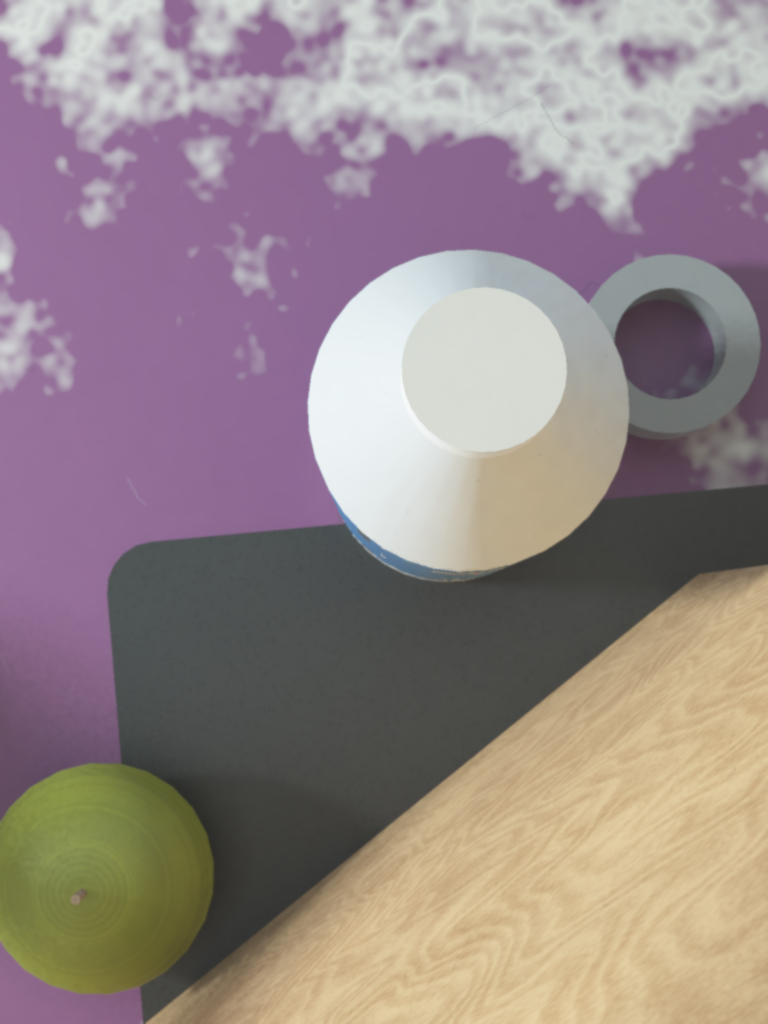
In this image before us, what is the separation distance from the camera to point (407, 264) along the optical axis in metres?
0.387

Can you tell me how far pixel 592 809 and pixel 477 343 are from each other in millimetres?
86

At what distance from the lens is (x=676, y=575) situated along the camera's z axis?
525 millimetres

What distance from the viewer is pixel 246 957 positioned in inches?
18.99

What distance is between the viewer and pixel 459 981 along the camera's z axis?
0.850 feet

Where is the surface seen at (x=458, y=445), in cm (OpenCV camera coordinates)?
(1.3, -1.2, 32.4)

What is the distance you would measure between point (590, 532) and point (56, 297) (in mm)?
172

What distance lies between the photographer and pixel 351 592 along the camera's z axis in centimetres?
52.5

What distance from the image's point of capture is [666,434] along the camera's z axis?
51.3 cm

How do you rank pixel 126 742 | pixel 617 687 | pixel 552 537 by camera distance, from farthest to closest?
pixel 126 742, pixel 617 687, pixel 552 537

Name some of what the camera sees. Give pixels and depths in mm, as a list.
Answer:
- bottle [467, 413]: 324 mm

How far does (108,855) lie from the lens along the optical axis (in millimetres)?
465

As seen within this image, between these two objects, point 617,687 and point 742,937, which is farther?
point 617,687

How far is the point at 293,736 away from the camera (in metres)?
0.522

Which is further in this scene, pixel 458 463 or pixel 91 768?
pixel 91 768

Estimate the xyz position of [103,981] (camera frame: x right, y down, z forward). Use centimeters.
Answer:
(-7.4, 12.4, 47.2)

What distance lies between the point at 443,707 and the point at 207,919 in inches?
3.61

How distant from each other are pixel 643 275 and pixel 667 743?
0.229 m
